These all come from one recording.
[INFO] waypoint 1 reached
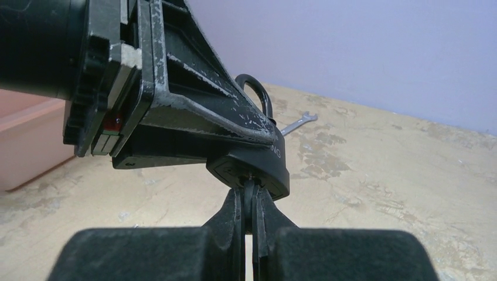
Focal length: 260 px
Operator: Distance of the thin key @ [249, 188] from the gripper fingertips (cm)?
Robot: 1.4 cm
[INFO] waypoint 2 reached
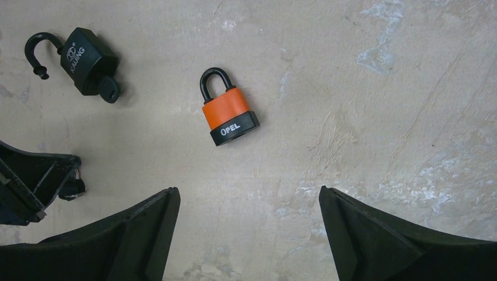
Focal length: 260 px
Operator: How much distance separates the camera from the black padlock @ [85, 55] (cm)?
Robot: 26.1 cm
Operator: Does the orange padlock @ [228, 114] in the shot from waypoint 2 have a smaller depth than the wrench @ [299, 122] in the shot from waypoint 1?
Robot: yes
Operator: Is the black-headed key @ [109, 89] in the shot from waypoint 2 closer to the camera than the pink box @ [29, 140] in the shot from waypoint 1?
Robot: yes
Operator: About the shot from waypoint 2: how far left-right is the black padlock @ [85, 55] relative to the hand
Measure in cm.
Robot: 17.2 cm to the left
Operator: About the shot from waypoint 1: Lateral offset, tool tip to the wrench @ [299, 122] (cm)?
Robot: 10.7 cm to the right
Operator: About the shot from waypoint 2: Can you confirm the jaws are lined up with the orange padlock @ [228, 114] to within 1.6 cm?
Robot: no
